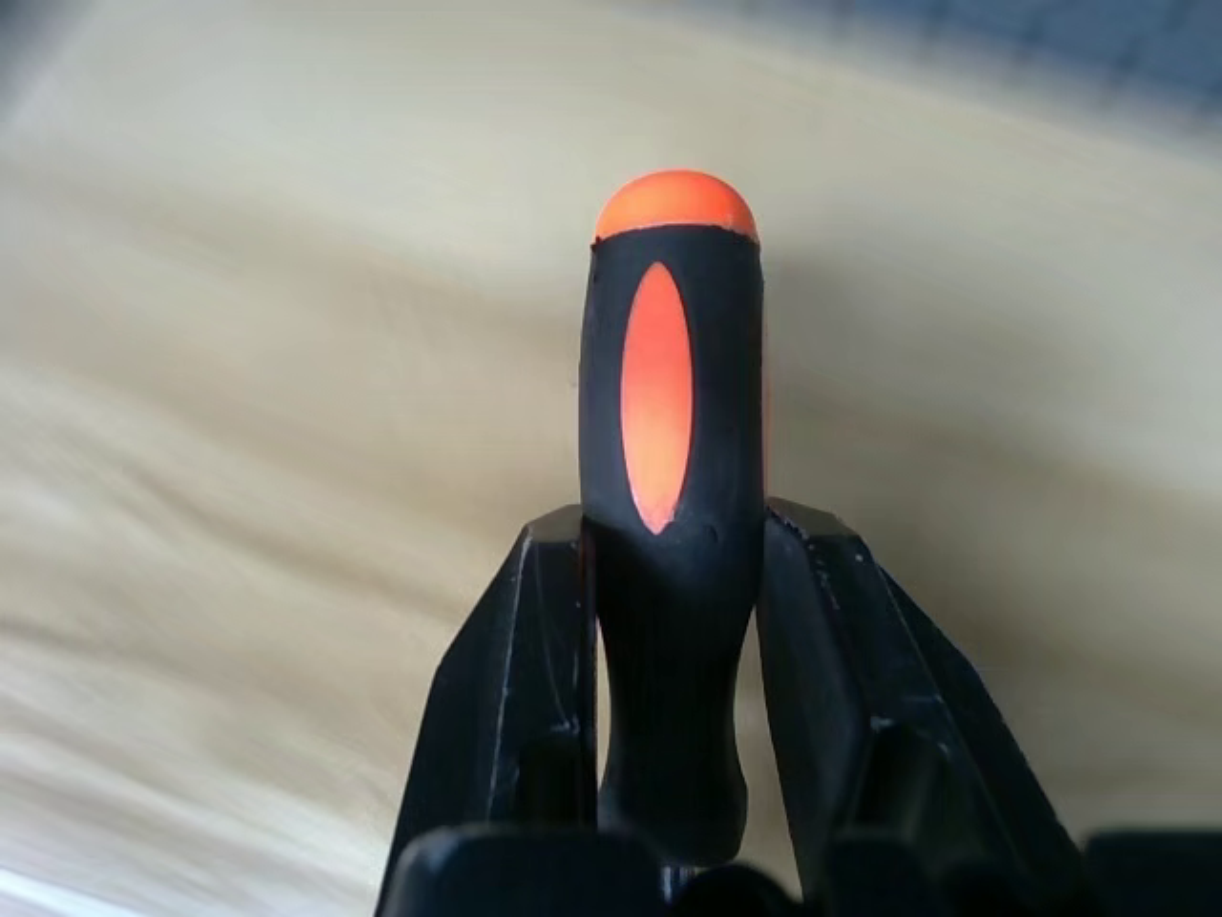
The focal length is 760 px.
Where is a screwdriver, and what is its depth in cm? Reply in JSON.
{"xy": [669, 478], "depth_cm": 9.1}
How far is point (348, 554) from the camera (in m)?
0.156
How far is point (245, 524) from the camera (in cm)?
15.7
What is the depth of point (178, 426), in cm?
16.4
